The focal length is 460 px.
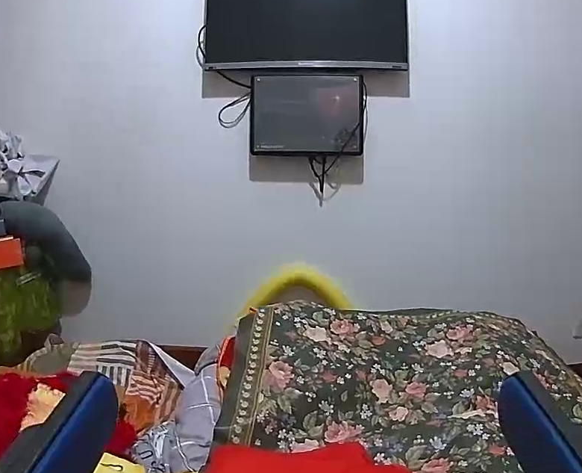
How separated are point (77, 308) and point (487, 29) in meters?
2.032

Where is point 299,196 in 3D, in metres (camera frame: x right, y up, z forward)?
(0.031, 0.146, 1.694)

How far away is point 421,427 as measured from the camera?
2.096ft

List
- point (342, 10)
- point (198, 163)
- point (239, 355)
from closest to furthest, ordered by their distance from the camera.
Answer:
point (239, 355) → point (342, 10) → point (198, 163)

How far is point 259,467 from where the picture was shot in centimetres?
51.2

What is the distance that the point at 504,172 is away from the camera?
1.641 m

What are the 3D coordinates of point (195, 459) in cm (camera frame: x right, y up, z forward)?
(-15.1, -34.3, 64.2)

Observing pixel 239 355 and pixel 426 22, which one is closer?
pixel 239 355

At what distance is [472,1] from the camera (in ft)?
5.035

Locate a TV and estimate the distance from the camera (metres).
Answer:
(307, 15), 1.510 metres

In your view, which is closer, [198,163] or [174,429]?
[174,429]

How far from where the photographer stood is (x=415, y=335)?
3.207ft

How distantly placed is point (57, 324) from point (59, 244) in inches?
16.17

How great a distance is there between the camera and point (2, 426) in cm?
54.8

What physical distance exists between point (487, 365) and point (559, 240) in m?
1.171

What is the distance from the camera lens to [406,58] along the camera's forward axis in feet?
5.006

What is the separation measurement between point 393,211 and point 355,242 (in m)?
0.185

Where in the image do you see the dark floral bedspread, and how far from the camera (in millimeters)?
(457, 385), 768 millimeters

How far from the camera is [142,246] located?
5.749 ft
